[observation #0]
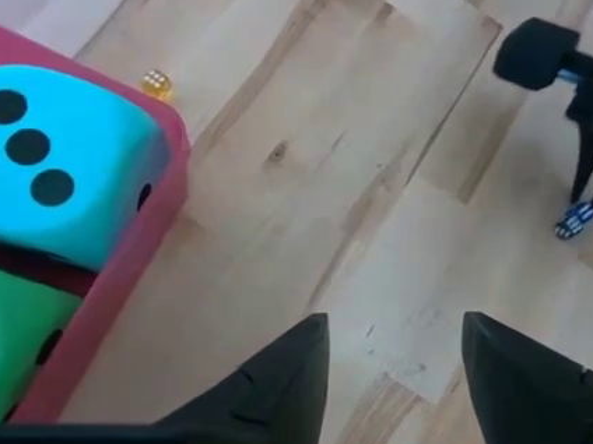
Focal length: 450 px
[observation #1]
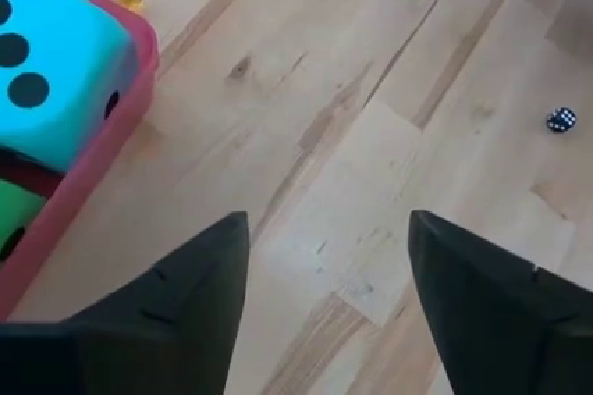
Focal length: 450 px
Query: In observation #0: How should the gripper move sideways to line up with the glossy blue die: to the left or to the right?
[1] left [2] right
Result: 1
